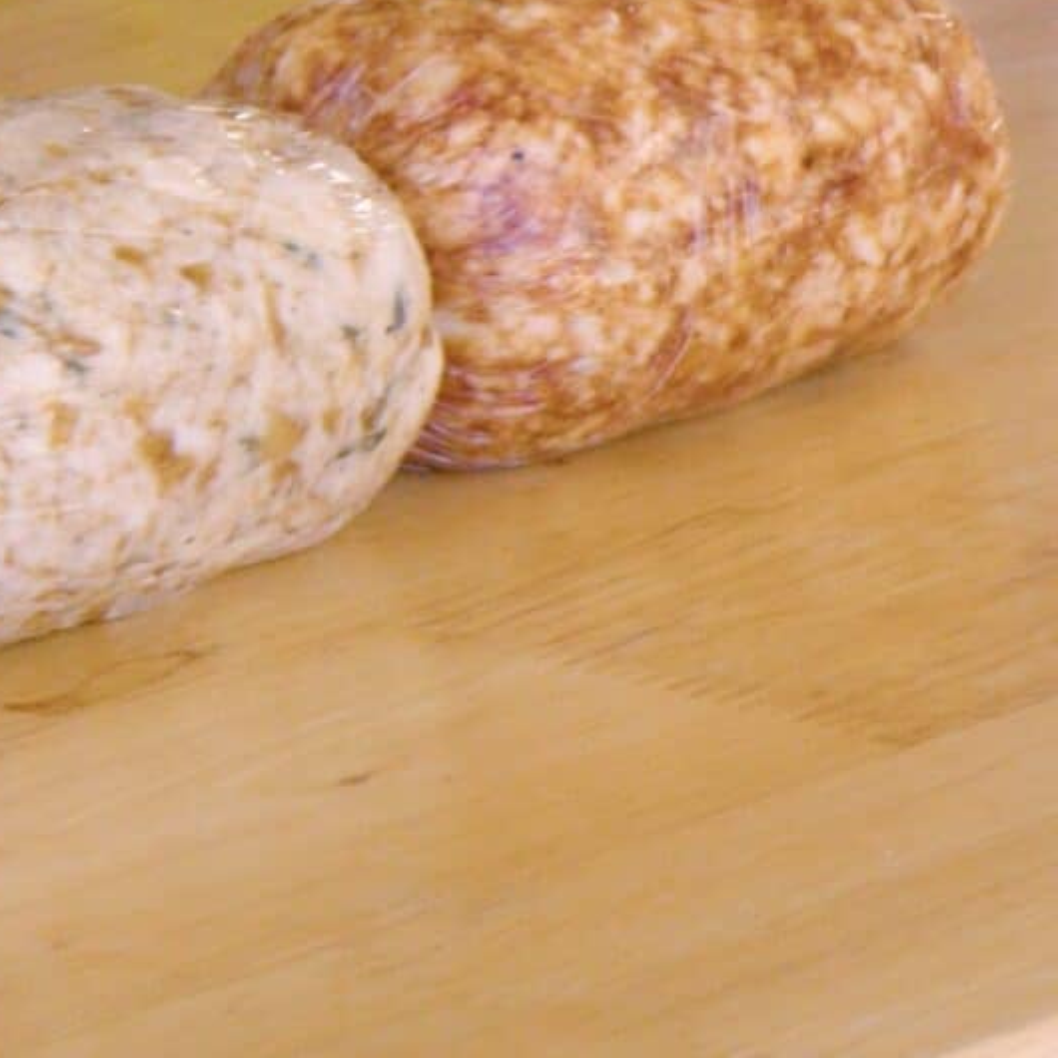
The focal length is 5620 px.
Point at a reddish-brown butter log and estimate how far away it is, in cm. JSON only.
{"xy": [649, 160], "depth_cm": 61.6}
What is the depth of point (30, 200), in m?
0.59
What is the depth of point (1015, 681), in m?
0.58
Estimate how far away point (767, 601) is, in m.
0.59
